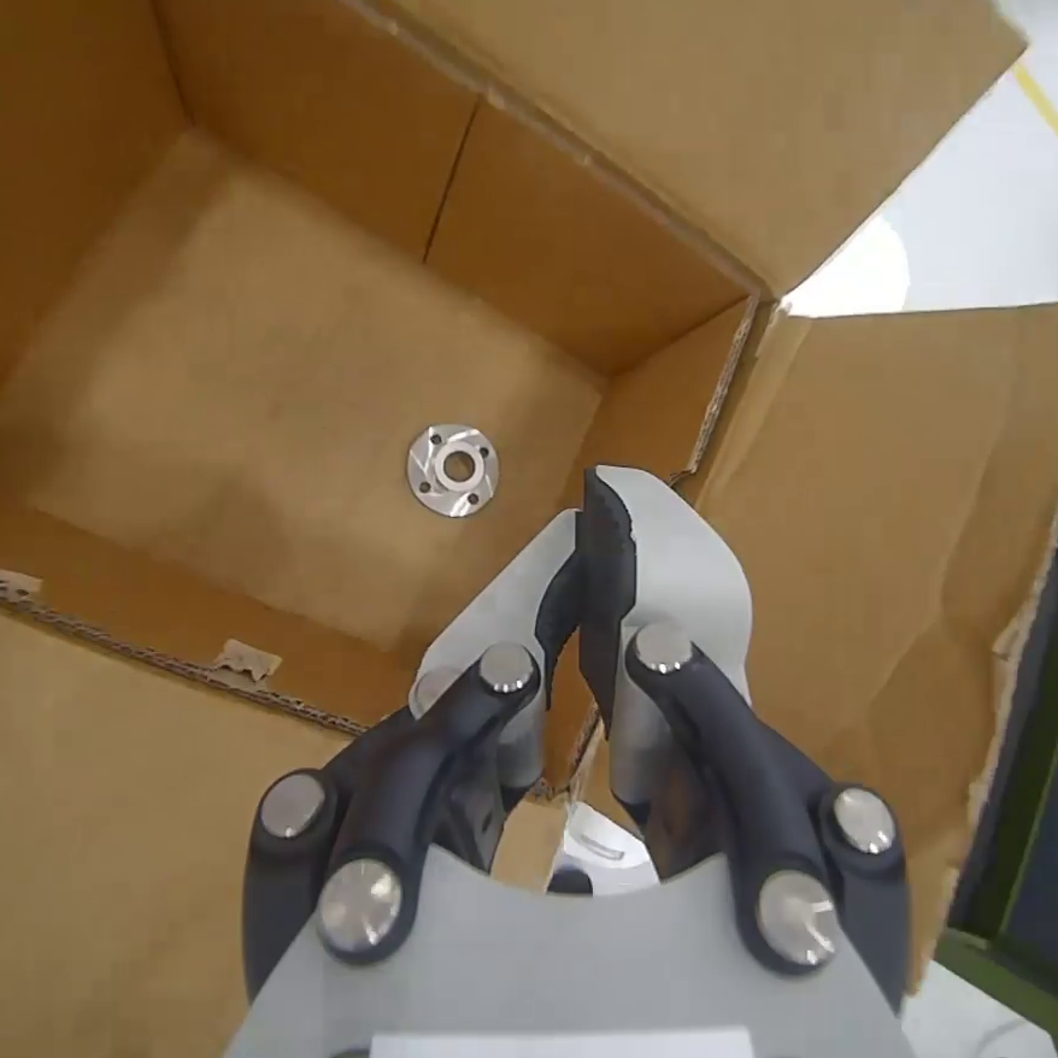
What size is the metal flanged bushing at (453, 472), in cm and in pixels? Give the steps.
Actual size ≈ 5.6 cm
Endpoints: (453, 424), (453, 517)
Apparent size = 517 - 424 = 93 px
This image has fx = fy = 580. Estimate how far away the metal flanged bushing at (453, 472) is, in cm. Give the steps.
Distance from the camera = focal length · actual size / apparent size = 580 · 5.6 / 93 = 34.9 cm
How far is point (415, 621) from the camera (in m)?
0.340
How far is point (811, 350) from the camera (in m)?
0.242
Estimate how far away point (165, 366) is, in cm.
29.4
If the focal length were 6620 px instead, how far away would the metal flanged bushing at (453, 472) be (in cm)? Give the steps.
Distance from the camera = focal length · actual size / apparent size = 6620 · 5.6 / 93 = 398.6 cm
